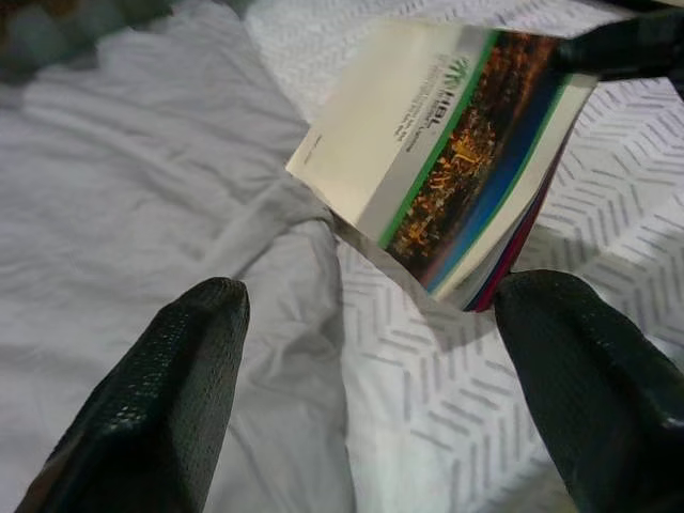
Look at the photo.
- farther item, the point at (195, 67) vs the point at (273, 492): point at (195, 67)
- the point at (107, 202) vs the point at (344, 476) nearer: point at (344, 476)
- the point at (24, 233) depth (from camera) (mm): 534
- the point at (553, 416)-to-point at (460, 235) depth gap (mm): 244
